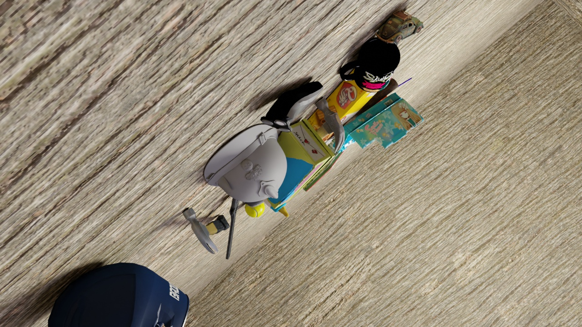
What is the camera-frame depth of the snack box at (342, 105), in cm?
104.0
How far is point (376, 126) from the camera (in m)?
1.08
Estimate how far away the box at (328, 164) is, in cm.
117.3
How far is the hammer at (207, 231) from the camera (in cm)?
109.8
